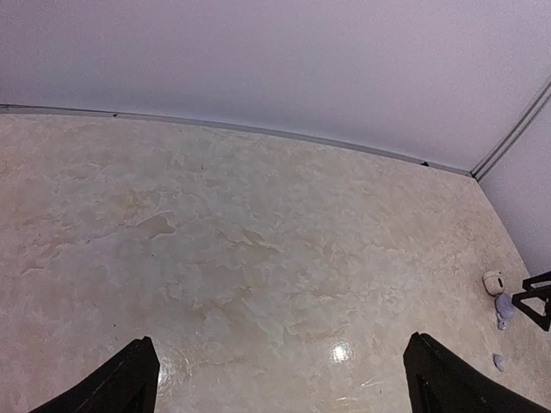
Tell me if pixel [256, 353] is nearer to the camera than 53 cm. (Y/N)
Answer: Y
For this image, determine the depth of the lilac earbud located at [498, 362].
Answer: about 34.4 cm
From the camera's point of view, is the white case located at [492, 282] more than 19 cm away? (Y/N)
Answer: Y
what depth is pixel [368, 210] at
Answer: about 46.1 cm
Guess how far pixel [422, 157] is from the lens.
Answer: about 68.4 cm
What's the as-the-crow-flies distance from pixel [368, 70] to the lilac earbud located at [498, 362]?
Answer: about 53.3 cm
